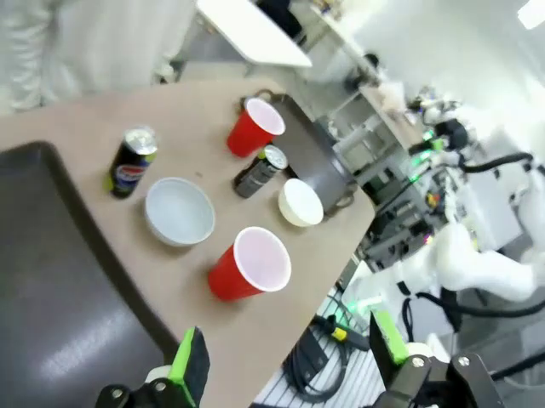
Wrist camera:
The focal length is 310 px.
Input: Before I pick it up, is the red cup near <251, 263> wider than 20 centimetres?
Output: No
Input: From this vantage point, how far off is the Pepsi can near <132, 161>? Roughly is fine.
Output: 37 centimetres
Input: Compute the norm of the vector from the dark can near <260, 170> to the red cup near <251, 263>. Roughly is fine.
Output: 18 centimetres
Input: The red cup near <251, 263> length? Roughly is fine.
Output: 12 centimetres
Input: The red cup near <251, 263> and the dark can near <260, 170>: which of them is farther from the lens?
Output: The dark can
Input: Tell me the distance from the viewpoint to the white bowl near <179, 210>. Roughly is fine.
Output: 49 centimetres
